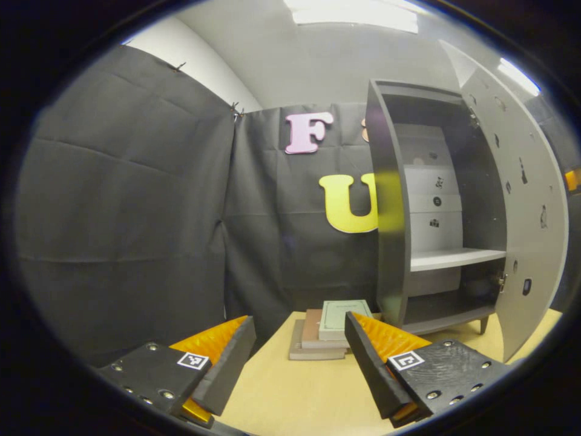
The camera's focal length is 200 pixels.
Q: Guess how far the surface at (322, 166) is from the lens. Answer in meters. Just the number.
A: 1.00
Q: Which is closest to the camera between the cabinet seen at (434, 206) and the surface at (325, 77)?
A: cabinet seen at (434, 206)
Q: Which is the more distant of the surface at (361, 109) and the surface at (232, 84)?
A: surface at (232, 84)
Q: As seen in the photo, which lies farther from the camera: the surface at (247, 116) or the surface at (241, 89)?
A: surface at (241, 89)
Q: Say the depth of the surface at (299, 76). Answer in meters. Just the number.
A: 1.80
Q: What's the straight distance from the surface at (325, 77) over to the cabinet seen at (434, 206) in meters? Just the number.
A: 2.26
